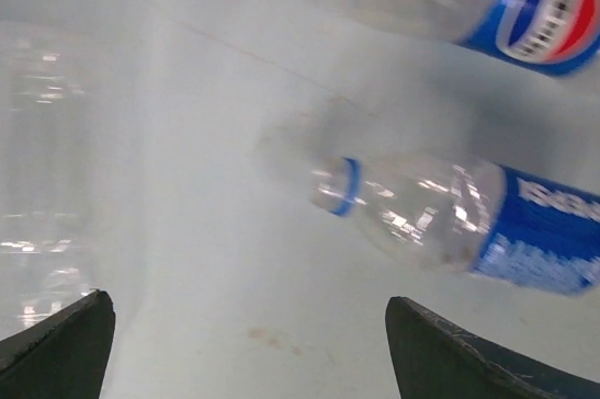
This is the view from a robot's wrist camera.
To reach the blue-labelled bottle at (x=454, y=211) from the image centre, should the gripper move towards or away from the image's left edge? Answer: away from
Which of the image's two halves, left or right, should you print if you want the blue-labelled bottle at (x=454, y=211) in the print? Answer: right
